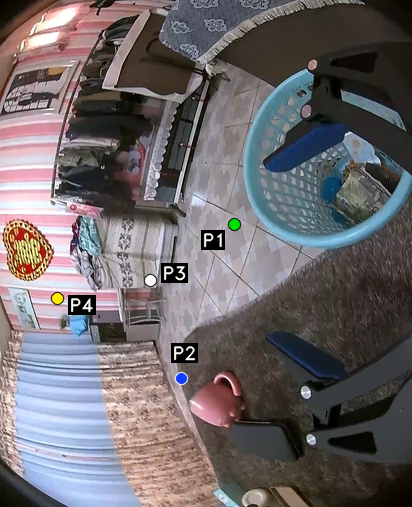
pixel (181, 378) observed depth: 43 centimetres
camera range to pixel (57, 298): 206 centimetres
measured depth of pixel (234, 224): 115 centimetres
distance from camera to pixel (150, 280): 204 centimetres
